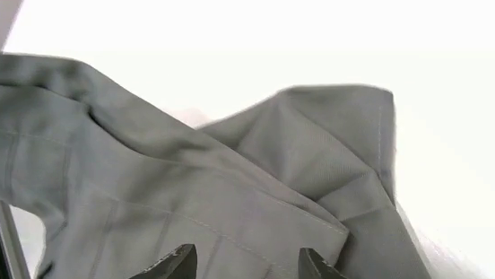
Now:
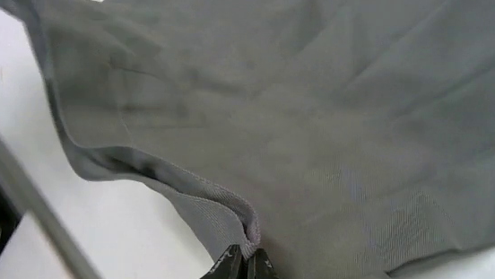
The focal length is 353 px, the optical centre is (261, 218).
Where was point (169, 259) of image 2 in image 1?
out of view
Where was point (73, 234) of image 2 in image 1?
out of view
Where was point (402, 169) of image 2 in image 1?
out of view
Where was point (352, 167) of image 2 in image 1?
out of view
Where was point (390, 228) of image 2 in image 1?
out of view
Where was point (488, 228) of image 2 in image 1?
out of view
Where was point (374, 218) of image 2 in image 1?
out of view
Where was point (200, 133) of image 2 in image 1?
out of view
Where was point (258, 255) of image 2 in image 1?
on the gripper
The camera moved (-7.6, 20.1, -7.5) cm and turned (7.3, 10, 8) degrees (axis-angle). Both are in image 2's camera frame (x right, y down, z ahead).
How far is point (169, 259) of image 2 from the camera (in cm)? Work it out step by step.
Match in image 1: out of view, so can't triangulate
Estimated depth ≈ 36.7 cm
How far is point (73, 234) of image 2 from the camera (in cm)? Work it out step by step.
Match in image 1: out of view, so can't triangulate
Estimated depth ≈ 43.3 cm
